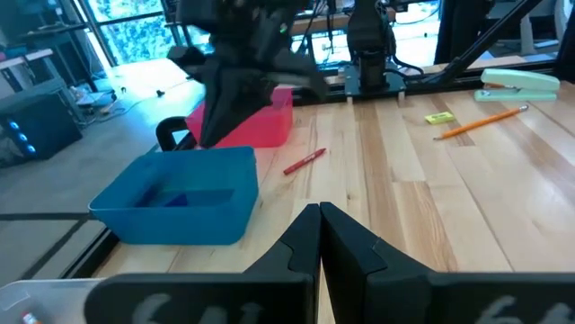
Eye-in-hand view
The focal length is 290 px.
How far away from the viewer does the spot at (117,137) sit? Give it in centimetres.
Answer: ~270.4 centimetres
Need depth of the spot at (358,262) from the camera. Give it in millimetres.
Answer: ~62 millimetres
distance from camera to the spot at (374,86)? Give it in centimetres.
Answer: ~61.9 centimetres
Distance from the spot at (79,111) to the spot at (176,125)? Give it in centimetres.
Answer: ~321.1 centimetres
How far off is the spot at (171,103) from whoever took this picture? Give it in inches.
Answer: ~127.8 inches
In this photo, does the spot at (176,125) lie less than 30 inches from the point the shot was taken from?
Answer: yes
